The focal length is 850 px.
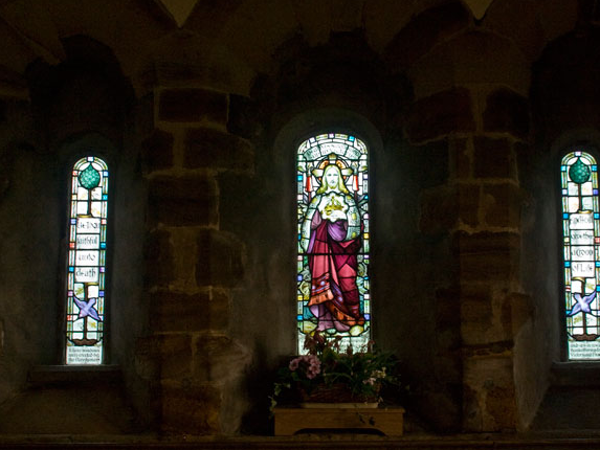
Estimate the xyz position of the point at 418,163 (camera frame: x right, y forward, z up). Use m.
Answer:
(0.69, 4.90, 0.36)

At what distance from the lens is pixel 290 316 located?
5204 mm

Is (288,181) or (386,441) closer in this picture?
(386,441)

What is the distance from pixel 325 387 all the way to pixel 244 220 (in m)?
1.05

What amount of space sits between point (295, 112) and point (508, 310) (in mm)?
1794

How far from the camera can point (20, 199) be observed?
5.15m

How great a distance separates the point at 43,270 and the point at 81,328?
0.42 metres

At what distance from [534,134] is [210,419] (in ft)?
8.25

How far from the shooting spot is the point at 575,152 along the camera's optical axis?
208 inches

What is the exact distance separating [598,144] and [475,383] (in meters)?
1.82

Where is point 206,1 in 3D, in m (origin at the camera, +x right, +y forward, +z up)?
(-0.50, 4.58, 1.21)

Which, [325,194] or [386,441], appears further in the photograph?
[325,194]

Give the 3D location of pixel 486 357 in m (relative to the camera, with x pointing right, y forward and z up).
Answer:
(0.99, 4.48, -0.71)

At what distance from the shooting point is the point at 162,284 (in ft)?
15.0

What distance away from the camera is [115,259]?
515 centimetres

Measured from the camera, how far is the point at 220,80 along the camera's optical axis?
4.78 m

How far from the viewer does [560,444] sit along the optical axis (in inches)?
173

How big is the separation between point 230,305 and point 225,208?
54cm

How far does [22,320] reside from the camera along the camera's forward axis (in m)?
5.08

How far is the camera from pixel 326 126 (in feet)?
17.8

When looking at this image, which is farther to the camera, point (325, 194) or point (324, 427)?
point (325, 194)
